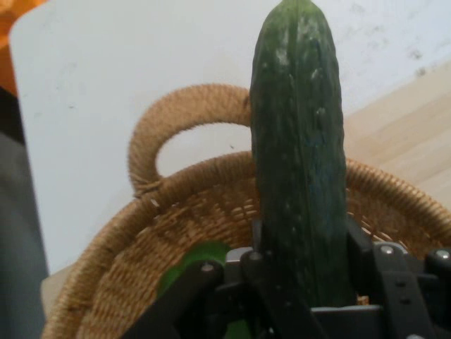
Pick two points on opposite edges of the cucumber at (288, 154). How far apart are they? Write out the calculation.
Real size ≈ 3.2 cm
Endpoints: (253, 157), (343, 151)
Size in the image = √((343 - 253)² + (157 - 151)²) = 90 px
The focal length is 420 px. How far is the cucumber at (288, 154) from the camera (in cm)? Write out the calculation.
Distance = focal length · real size / size in the image = 420 · 3.2 / 90 = 14.9 cm
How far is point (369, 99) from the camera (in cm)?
34.6
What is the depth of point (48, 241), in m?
0.387
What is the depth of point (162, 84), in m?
0.414
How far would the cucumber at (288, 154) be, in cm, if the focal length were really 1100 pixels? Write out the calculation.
Distance = focal length · real size / size in the image = 1100 · 3.2 / 90 = 39.1 cm
